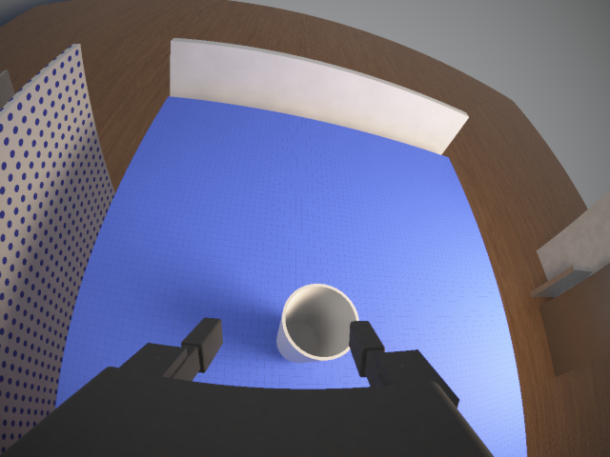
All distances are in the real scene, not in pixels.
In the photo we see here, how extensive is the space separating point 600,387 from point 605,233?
129.6cm

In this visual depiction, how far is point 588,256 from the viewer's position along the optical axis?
137.7 centimetres

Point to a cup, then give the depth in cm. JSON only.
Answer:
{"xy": [315, 324], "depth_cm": 35.0}

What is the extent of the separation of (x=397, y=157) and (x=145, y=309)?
0.568 meters

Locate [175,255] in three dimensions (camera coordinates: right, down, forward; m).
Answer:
(-0.171, 0.036, 0.368)

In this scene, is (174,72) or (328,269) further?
(174,72)

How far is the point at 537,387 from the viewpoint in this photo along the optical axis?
1.182 m

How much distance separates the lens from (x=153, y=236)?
373 mm

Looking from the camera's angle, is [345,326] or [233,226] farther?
[233,226]

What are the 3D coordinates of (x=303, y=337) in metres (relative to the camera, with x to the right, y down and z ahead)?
(-0.002, 0.134, 0.350)

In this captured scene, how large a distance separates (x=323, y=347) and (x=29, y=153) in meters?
0.590

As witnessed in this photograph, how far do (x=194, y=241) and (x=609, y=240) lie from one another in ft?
7.549

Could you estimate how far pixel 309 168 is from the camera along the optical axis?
52.7 centimetres

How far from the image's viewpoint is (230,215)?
42.7 cm

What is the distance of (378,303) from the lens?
1.345ft

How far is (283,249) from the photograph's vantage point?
419mm

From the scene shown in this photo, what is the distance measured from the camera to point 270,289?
1.244 ft

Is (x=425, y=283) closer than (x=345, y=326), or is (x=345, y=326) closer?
(x=345, y=326)
